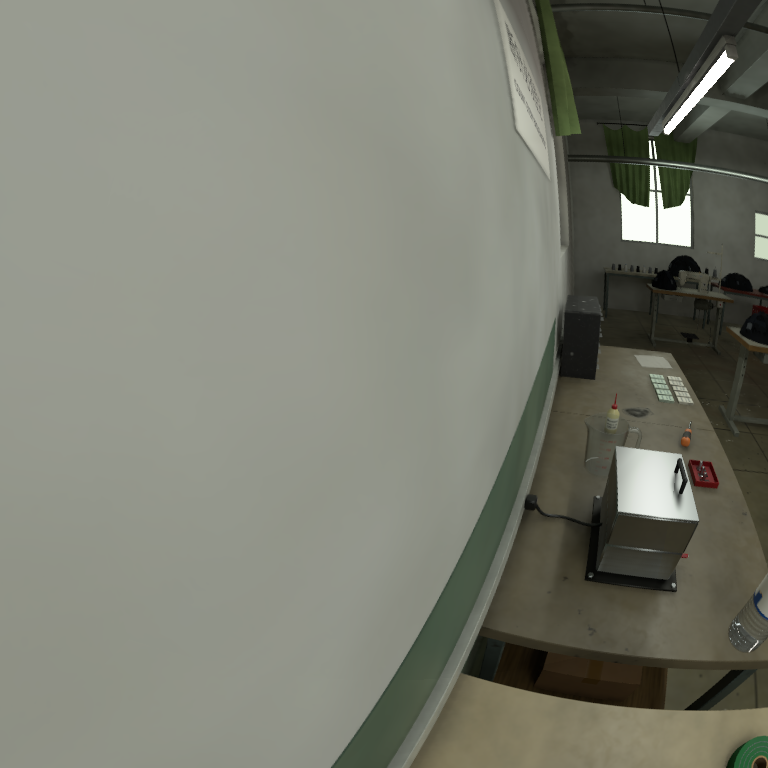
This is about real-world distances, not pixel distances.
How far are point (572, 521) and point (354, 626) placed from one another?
2.479 ft

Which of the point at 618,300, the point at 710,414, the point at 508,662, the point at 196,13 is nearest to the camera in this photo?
the point at 196,13

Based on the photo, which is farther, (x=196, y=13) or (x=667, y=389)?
(x=667, y=389)

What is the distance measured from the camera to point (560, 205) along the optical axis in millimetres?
2737

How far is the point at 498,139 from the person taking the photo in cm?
37.2

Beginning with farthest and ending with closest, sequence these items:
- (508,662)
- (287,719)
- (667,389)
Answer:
(667,389)
(508,662)
(287,719)

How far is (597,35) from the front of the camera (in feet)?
7.084

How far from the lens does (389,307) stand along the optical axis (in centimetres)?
18.4

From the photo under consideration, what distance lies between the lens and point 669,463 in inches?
25.13

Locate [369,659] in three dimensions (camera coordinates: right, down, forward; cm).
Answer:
(-1.0, 19.0, 21.2)

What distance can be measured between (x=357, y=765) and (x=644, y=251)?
7.563 metres

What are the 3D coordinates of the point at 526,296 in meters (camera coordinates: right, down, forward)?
(0.240, -0.147, 0.592)

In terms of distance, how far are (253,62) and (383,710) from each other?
1.409 feet

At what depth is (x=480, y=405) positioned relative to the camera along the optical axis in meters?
0.369

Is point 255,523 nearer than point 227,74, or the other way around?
point 227,74

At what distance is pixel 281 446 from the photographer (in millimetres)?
127

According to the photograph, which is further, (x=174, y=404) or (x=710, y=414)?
(x=710, y=414)

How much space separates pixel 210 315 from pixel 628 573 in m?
0.829

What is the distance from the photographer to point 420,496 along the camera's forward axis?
251mm

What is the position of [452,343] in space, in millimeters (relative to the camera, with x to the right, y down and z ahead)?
(50, -30, 272)

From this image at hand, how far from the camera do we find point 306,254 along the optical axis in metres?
0.127

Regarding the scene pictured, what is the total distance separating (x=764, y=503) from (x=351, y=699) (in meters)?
2.713

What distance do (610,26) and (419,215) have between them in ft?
13.987
